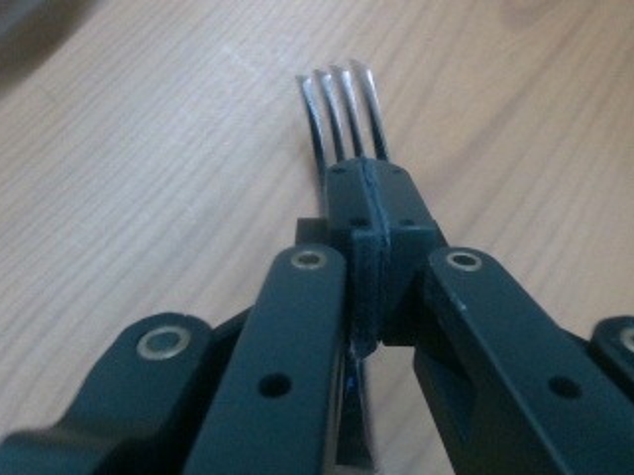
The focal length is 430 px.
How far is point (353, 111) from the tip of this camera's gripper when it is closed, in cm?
4.7

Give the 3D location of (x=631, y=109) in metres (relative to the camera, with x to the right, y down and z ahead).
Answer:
(0.126, -0.051, 0.167)

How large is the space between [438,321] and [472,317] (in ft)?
0.037

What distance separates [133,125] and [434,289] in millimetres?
95

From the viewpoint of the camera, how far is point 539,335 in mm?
61

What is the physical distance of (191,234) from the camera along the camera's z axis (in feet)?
0.395

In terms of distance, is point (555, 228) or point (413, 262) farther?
point (555, 228)

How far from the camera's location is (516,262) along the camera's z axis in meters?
0.142

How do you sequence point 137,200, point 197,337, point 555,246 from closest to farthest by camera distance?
point 197,337 < point 137,200 < point 555,246

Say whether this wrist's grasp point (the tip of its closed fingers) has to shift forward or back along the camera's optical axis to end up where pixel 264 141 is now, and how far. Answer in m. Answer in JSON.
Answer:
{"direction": "forward", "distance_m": 0.022}

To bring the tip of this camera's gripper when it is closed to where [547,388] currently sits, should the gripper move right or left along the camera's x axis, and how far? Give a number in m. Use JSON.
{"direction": "right", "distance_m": 0.020}

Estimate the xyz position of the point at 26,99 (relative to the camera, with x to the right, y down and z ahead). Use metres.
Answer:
(-0.078, -0.037, 0.117)

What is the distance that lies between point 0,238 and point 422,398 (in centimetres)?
12.2

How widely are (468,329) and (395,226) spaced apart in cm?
2.6

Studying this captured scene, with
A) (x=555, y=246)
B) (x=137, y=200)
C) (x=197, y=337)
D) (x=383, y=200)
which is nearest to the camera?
(x=197, y=337)

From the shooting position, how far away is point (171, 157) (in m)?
0.123

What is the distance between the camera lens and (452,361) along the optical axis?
0.076 metres

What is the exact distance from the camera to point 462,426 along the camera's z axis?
0.069 metres

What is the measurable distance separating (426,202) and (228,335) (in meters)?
0.089

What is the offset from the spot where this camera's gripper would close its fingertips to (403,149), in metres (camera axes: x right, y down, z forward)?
(0.019, -0.024, 0.032)

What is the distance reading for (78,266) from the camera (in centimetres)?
11.3

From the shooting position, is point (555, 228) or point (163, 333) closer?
point (163, 333)

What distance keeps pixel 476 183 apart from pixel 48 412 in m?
0.139

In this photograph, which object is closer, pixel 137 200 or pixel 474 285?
pixel 474 285

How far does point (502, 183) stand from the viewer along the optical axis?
0.146 m

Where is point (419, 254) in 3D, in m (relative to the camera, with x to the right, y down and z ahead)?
(0.020, 0.003, 0.084)

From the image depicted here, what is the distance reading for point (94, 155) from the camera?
0.118m
